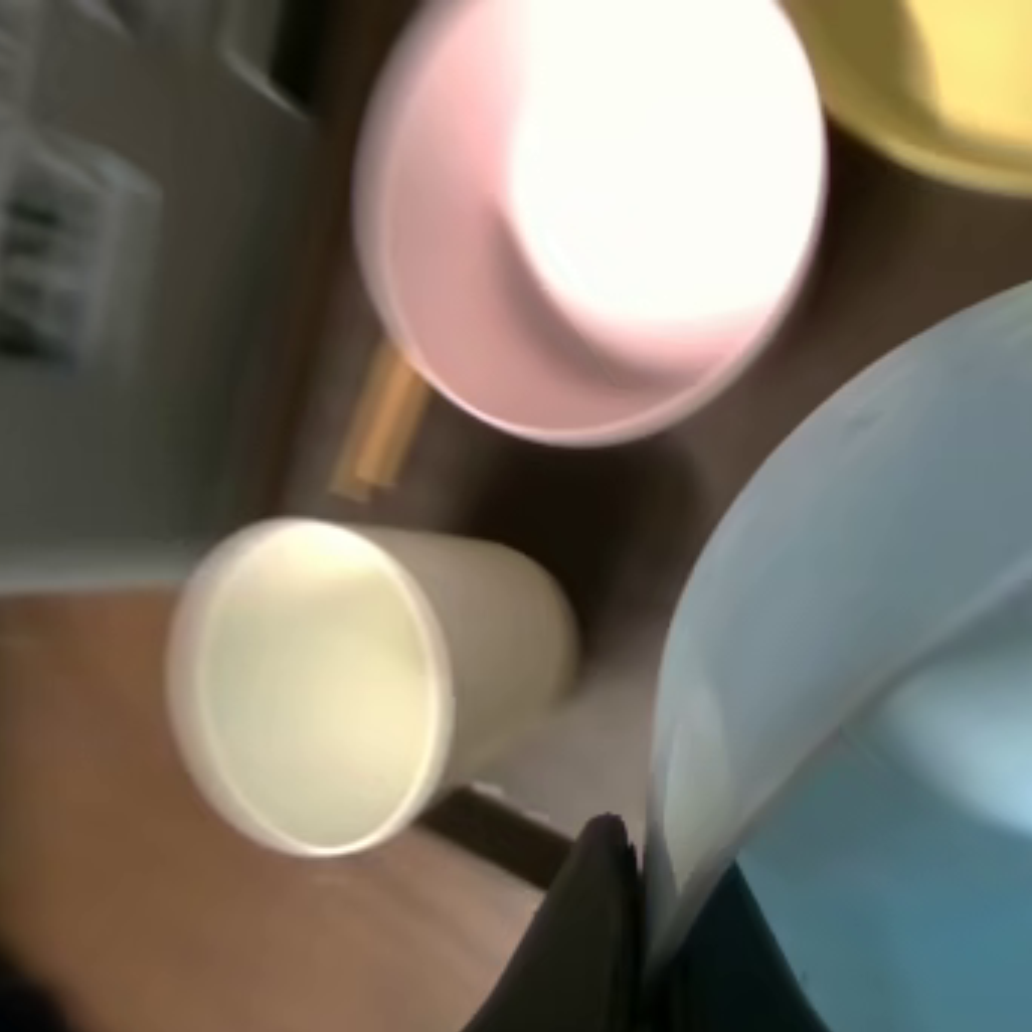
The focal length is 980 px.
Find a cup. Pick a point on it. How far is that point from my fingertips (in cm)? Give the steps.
Where the fingertips would meet: at (634, 899), depth ≈ 9.5 cm
Cup: at (375, 647), depth ≈ 24.1 cm
Forward = object depth − fingertip depth = 24.1 − 9.5 = 14.6 cm
Right of the fingertips ≈ -6.4 cm
Down from the fingertips ≈ -0.8 cm
Straight-line distance = √(forward² + right² + down²) = √(14.6² + (-6.4)² + (-0.8)²) = 16.0 cm
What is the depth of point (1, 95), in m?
0.235
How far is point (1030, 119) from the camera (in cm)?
23.3
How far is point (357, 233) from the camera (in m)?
0.309
